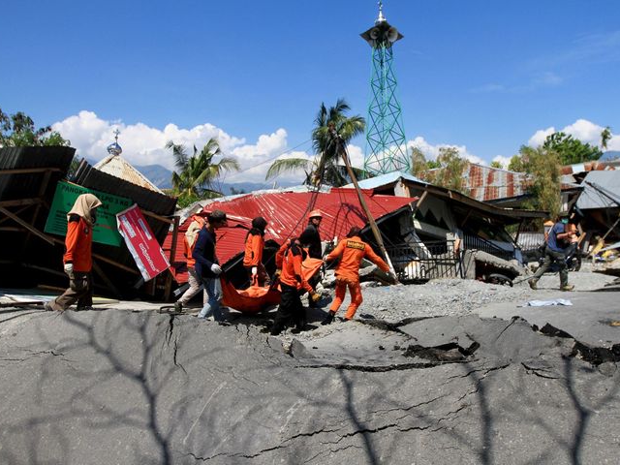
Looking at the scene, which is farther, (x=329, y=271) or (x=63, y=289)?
(x=329, y=271)

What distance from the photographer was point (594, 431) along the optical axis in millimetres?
3037

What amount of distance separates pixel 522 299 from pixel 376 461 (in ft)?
21.1

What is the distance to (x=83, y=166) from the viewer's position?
8.23m

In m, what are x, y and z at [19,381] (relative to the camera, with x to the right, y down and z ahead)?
(-2.53, 1.30, 4.36)

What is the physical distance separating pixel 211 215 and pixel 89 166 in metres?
2.90

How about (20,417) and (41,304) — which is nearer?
(20,417)

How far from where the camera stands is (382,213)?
1427cm

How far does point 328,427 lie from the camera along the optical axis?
3411mm

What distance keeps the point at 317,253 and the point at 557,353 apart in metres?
4.30

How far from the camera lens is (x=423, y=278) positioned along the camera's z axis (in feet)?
38.5

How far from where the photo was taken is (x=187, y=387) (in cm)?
408

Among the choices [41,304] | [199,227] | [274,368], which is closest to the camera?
[274,368]

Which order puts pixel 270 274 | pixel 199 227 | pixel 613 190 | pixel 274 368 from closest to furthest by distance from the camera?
pixel 274 368 → pixel 199 227 → pixel 270 274 → pixel 613 190

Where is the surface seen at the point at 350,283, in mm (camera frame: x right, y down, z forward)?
(578, 731, 7122)

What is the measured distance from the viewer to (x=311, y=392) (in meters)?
3.78

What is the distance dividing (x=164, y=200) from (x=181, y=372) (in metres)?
5.40

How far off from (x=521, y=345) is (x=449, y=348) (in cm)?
63

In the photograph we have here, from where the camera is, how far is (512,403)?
11.0ft

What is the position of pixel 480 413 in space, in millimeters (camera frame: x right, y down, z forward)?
(1148, 1213, 3316)

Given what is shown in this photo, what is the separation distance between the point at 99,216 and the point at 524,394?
724cm

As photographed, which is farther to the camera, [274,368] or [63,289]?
[63,289]

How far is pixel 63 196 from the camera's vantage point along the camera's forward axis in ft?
26.8
